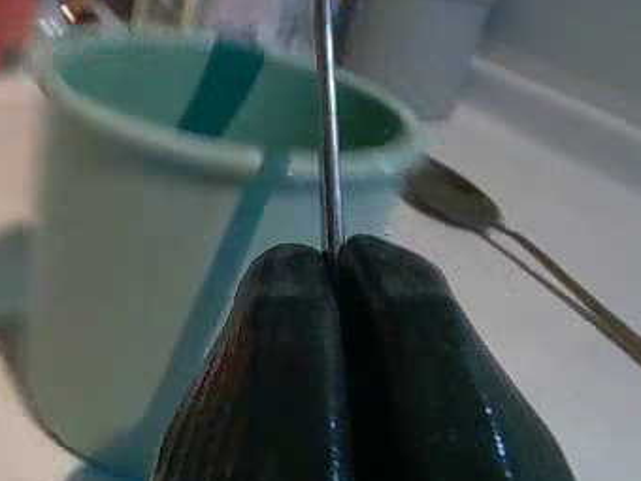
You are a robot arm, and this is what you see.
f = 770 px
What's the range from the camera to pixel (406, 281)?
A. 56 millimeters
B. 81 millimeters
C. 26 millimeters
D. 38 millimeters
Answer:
B. 81 millimeters
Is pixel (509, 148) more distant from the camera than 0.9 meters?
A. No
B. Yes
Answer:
A. No
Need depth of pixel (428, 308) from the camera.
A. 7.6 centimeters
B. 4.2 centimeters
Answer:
A. 7.6 centimeters
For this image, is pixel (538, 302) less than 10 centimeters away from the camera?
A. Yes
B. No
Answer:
B. No
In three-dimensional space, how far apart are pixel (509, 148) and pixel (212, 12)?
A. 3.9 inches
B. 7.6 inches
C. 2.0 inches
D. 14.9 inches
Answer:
B. 7.6 inches
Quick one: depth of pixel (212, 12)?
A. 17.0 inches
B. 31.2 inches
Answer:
A. 17.0 inches
